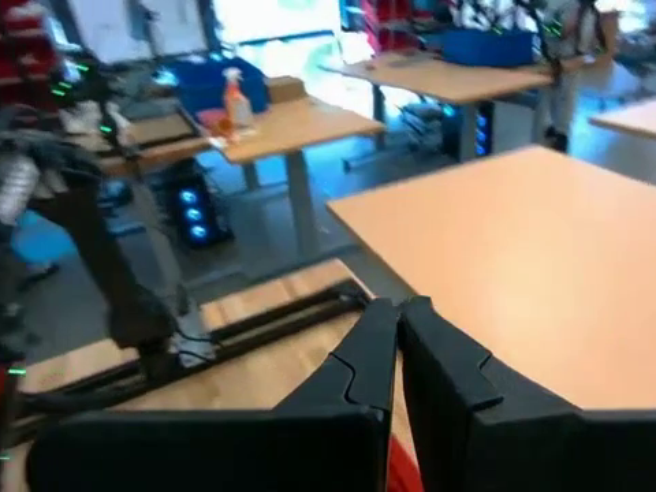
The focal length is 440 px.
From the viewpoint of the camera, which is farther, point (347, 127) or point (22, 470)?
point (347, 127)

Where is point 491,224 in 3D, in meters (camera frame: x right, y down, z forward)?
(0.375, -0.049, 0.991)

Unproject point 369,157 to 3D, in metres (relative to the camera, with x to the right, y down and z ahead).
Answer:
(0.376, -0.781, 3.911)

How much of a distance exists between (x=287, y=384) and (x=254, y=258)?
2056 mm

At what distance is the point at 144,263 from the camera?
2873 mm

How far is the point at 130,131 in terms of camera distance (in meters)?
2.331

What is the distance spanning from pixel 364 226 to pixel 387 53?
335.8 centimetres

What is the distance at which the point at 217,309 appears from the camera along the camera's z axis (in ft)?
3.007

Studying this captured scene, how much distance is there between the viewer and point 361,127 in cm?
213.4

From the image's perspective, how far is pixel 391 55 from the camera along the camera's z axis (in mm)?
3830

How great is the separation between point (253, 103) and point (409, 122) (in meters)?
2.216

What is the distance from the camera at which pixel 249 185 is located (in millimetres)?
3580

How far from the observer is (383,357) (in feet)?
0.240

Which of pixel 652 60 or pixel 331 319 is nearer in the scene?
pixel 331 319

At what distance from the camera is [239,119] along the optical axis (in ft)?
7.530

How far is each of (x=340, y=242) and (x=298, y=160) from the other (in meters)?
0.659
